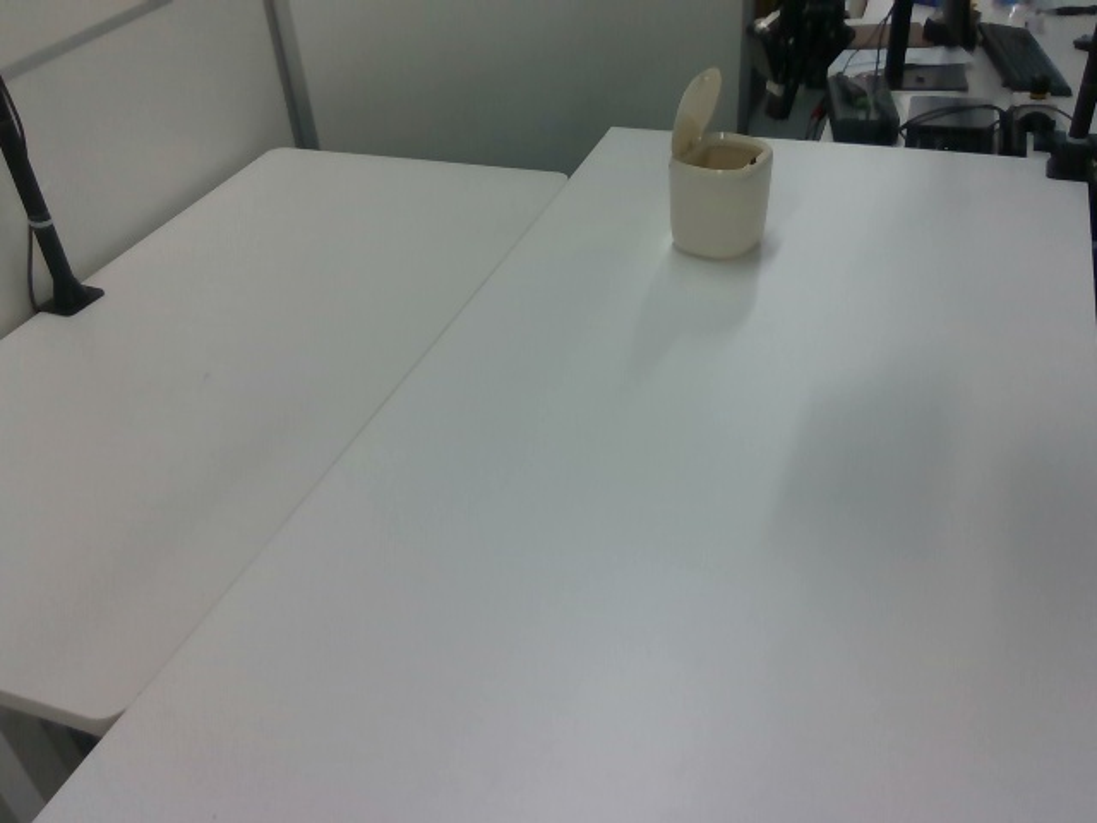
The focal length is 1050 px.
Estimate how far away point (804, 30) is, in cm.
100.6
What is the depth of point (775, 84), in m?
1.052
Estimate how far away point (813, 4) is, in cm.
100.3
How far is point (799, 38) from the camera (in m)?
1.013
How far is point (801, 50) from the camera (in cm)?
102.4
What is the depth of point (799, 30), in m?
1.009
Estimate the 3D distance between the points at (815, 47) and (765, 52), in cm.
5.9
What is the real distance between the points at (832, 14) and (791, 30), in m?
0.050
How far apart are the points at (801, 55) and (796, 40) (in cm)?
1.9
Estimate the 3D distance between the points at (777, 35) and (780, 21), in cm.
2.3
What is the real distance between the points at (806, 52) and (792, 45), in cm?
3.2
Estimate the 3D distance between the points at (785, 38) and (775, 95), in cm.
6.0
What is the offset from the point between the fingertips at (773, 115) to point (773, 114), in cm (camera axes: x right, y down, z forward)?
-0.3, 0.2, -1.2
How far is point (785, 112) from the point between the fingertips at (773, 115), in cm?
1.4
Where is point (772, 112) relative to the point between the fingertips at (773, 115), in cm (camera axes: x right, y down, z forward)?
-0.5, 0.1, -1.5
